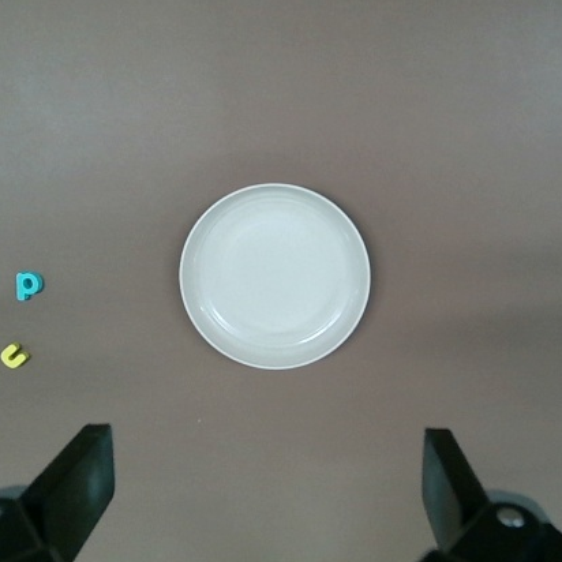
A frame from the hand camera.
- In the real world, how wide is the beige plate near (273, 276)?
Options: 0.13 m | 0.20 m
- 0.20 m
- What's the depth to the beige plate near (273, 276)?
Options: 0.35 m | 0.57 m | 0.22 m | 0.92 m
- 0.57 m
